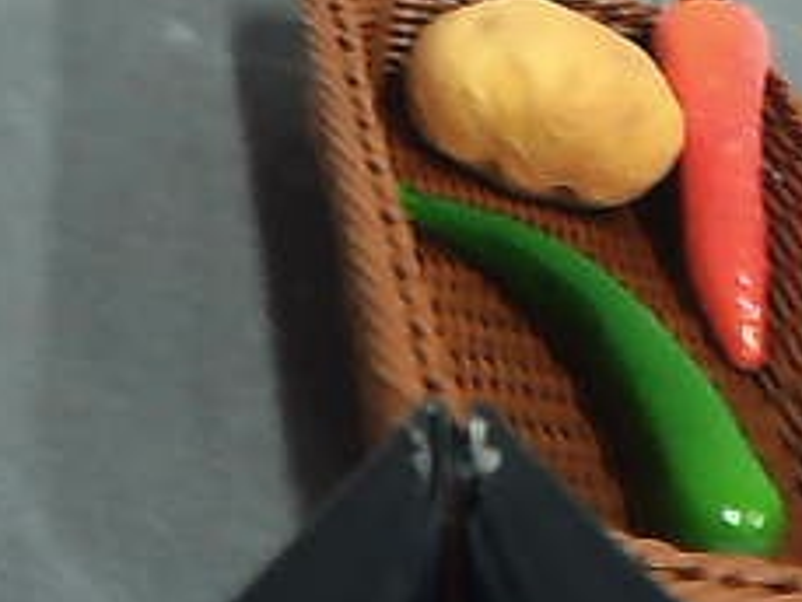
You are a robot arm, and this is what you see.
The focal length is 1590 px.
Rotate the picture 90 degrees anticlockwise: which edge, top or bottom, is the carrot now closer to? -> Top
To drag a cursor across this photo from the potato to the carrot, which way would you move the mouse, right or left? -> Right
